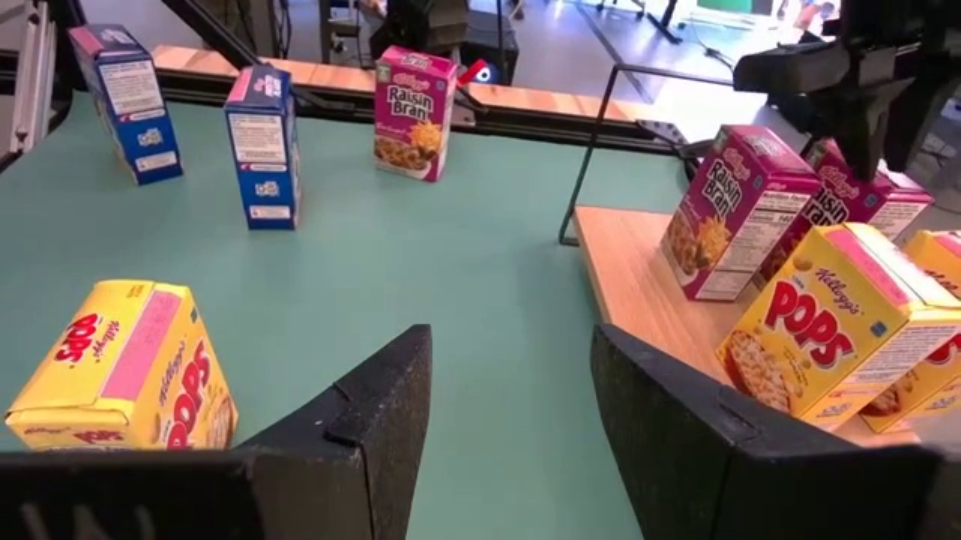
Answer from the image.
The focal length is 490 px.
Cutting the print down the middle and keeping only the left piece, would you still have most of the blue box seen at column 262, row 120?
yes
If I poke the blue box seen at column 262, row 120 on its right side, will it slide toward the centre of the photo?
no
